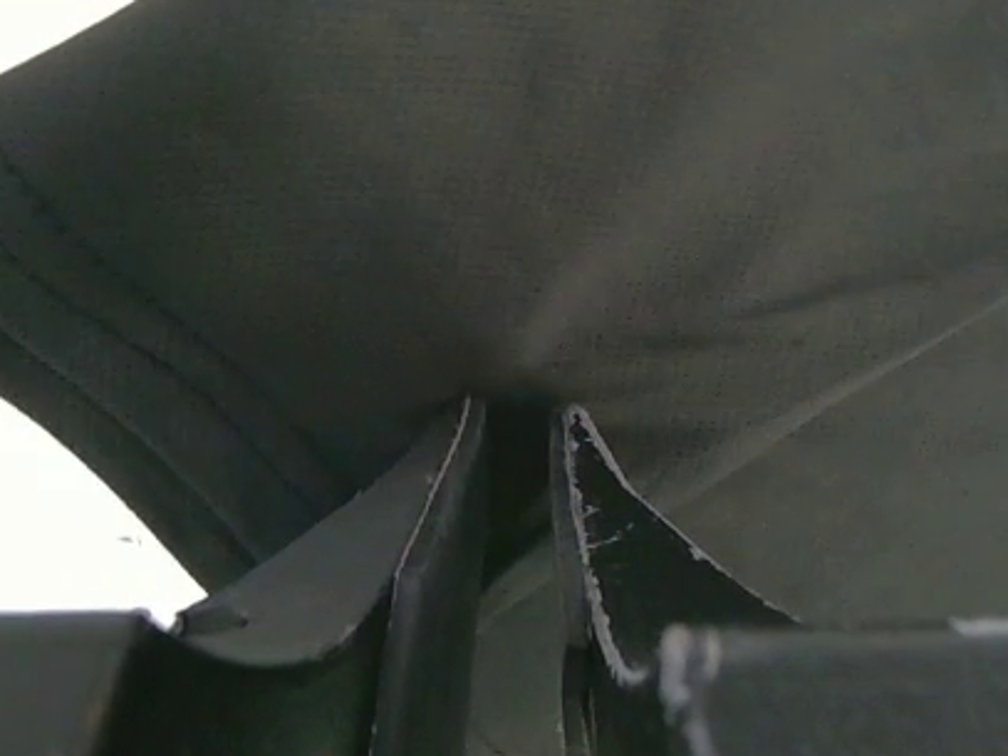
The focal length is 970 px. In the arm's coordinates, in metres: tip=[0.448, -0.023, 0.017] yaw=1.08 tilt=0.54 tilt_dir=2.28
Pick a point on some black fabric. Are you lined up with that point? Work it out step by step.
Black fabric: pixel (825, 92)
Going straight down, the gripper lands at: (507, 400)
Error right in the image: about 0.056 m
Error up in the image: about 0.046 m
Image right, in the arm's axes = (cos(yaw), sin(yaw)) = (cos(1.08), sin(1.08)) = (0.471, 0.882)
Image up, in the arm's axes = (-sin(yaw), cos(yaw)) = (-0.882, 0.471)
Move = error right * image right + error up * image up = 0.056 * (0.471, 0.882) + 0.046 * (-0.882, 0.471) = (-0.014, 0.071) m
New position = tip + move = (0.448, -0.023) + (-0.014, 0.071) = (0.434, 0.048) m
Length of the move = sqrt((-0.014)^2 + 0.071^2) = 0.072 m
Lined up (within 0.02 m)? 0.072 >= 0.02, so no
